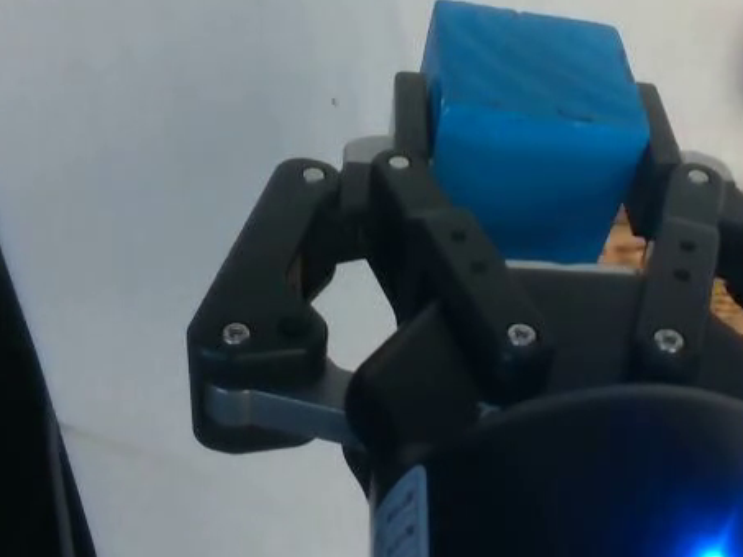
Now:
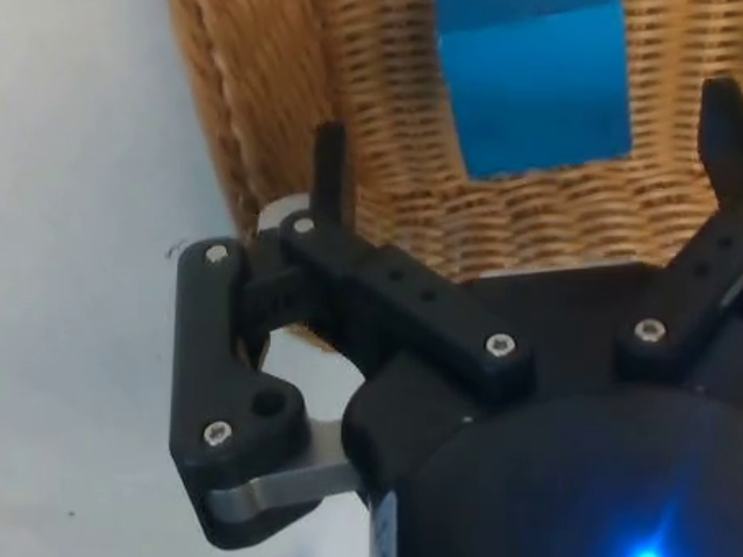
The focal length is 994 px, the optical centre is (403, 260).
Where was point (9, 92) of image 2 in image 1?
[363, 316]
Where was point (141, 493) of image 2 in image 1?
out of view
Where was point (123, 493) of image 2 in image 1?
out of view
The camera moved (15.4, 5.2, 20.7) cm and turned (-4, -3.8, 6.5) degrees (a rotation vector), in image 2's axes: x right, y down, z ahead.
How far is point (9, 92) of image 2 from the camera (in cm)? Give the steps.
In image 1: (363, 316)
Lens distortion: small
With the camera's turn undone = (363, 316) rotated by (4, 3.8, -6.5) degrees = (432, 247)
Disparity in x = 432 - 9 = 423 px
Pixels from centre = 432 - 403 = 29 px
Depth = (focal length · move right - pixels from centre · move ahead) / disparity = (994 · 15.4 - 29 · 20.7) / 423 = (15307.6 - 600.3) / 423 = 14707.3 / 423 = 34.8 cm
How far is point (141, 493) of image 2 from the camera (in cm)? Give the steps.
In image 1: out of view, so can't triangulate
Depth by eye ≈ 52.6 cm
